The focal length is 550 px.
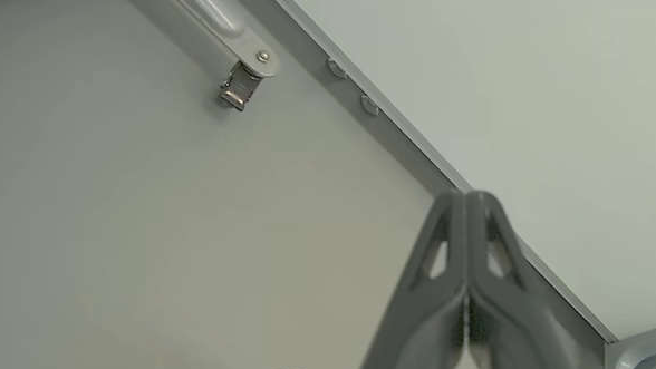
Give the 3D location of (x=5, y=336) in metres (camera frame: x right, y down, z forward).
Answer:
(-0.255, 0.123, 0.483)

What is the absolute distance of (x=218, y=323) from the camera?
58.6 centimetres

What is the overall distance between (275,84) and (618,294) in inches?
25.15

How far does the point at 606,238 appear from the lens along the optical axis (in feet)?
2.535

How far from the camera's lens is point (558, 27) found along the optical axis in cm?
64.1

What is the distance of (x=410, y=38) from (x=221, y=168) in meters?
0.298

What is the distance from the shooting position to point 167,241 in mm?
604

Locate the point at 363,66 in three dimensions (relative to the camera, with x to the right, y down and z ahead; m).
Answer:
(0.053, -0.168, 0.791)

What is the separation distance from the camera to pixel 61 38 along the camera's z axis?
2.152 feet

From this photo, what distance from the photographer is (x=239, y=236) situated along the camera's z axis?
0.653m

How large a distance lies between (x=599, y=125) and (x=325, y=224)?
39.3 cm

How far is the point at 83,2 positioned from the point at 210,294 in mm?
369

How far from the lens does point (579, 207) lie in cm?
76.5

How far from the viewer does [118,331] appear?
0.531 meters

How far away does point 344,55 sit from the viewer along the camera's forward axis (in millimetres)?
795

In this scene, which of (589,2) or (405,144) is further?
(405,144)

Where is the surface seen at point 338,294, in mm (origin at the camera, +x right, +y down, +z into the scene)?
(15, 139, 690)

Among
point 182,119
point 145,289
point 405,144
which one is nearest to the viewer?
point 145,289

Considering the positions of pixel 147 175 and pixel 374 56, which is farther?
pixel 374 56

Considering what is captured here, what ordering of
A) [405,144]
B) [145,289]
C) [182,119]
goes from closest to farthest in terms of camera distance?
[145,289]
[182,119]
[405,144]

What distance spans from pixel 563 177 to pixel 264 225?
426 millimetres

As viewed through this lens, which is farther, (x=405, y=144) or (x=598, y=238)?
(x=405, y=144)

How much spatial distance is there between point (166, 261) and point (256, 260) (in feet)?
0.327
